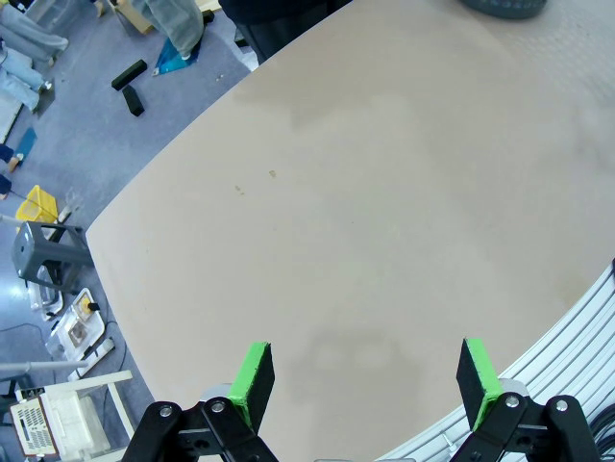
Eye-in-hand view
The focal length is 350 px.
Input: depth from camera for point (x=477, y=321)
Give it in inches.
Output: approximately 14.8 inches
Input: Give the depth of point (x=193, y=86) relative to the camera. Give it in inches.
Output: approximately 68.5 inches
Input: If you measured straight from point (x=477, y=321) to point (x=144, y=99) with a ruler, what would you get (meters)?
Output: approximately 2.102 meters
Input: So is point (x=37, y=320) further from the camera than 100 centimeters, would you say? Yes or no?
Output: yes
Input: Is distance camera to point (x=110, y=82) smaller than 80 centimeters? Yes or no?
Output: no
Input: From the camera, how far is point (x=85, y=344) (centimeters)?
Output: approximately 156.5 centimeters
